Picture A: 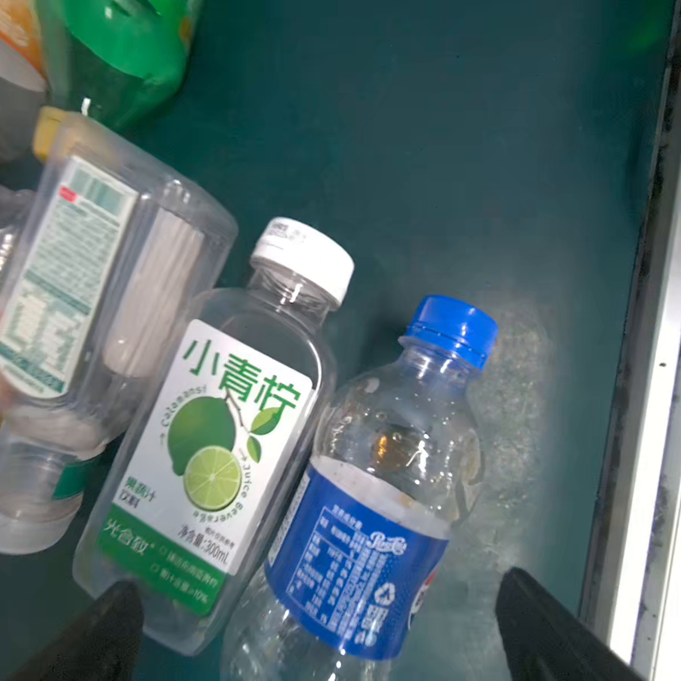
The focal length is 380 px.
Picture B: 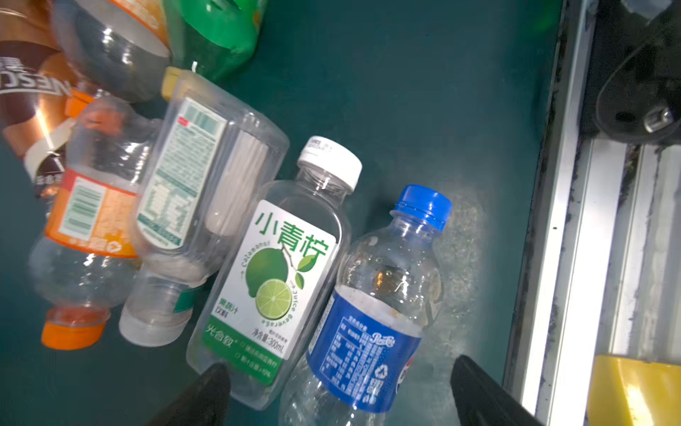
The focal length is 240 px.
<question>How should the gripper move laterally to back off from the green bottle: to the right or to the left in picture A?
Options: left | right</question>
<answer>right</answer>
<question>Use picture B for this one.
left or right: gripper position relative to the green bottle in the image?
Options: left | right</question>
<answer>right</answer>
